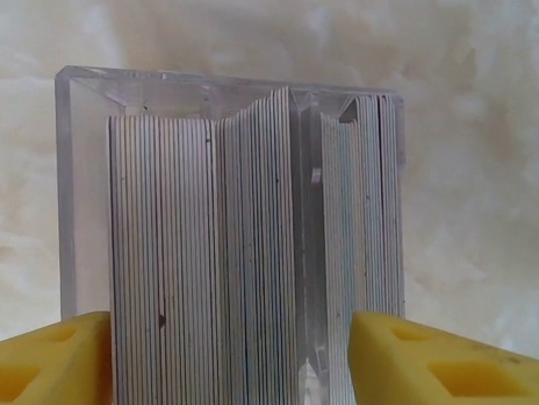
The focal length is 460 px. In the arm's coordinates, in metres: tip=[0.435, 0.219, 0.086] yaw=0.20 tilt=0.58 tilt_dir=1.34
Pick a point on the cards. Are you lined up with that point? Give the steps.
Cards: pixel (174, 249)
Spot straight below the gripper: (234, 332)
Gap right in the picture: about -0.013 m
Gap up in the picture: about 0.018 m
Picture right, in the arm's axes = (cos(yaw), sin(yaw)) = (cos(0.20), sin(0.20)) = (0.980, 0.199)
Picture up, in the arm's axes = (-sin(yaw), cos(yaw)) = (-0.199, 0.980)
Move = gap right * picture right + gap up * picture up = -0.013 * (0.980, 0.199) + 0.018 * (-0.199, 0.980) = (-0.016, 0.015) m
Goal = tip + move = (0.435, 0.219) + (-0.016, 0.015) = (0.419, 0.234) m
Distance to move = sqrt((-0.016)^2 + 0.015^2) = 0.022 m
Lined up (within 0.02 m)? 0.022 >= 0.02, so no
